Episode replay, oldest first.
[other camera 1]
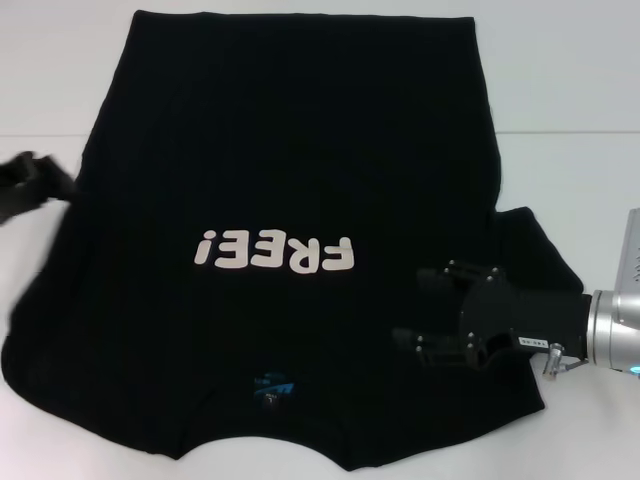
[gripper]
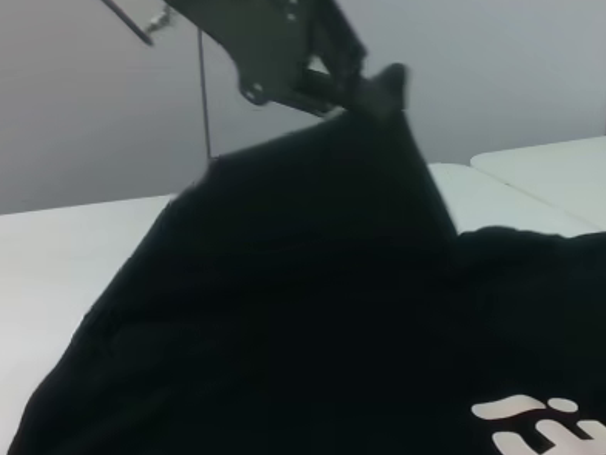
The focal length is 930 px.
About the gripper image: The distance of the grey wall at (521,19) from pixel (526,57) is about 3.7 cm.
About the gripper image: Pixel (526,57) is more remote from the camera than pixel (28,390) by 43.4 cm.
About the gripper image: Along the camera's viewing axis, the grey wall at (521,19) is 88.9 cm out.
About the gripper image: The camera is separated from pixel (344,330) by 50.4 cm.
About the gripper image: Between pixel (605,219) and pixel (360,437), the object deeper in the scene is pixel (605,219).
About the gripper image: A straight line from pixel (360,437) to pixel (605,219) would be 34.3 cm long.
